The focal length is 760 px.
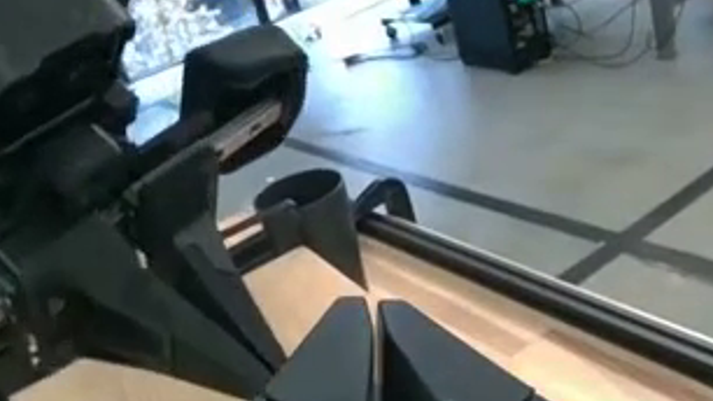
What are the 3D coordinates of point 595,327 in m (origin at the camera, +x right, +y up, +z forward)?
(0.174, -0.093, 0.564)

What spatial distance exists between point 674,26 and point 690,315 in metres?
1.97

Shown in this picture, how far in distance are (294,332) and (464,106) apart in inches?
128.16

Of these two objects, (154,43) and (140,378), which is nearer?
(140,378)

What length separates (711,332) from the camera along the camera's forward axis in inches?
70.70

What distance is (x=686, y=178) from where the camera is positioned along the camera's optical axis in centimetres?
244.8

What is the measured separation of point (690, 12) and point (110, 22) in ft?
13.37

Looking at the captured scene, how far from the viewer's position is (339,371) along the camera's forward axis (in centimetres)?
8.0

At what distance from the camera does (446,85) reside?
12.826 feet

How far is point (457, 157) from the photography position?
10.122ft

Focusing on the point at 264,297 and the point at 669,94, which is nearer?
the point at 264,297

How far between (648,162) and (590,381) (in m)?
2.26

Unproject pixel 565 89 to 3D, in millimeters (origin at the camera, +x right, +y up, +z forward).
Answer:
(913, 489, 3399)

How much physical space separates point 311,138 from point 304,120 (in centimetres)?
31.2

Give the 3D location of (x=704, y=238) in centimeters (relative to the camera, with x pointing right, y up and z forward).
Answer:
(95.7, -10.6, 213.9)

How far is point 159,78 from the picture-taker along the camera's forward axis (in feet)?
16.09

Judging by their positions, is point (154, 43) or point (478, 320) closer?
point (478, 320)

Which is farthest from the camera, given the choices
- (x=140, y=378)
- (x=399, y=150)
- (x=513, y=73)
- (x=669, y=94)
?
(x=513, y=73)

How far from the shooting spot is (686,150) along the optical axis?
8.597 feet

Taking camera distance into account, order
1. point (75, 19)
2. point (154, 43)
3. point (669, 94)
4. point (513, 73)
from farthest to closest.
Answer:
point (154, 43) → point (513, 73) → point (669, 94) → point (75, 19)

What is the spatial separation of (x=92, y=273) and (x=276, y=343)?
57mm

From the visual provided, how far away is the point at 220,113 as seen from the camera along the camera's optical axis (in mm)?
263

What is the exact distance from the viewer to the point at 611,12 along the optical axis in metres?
3.96
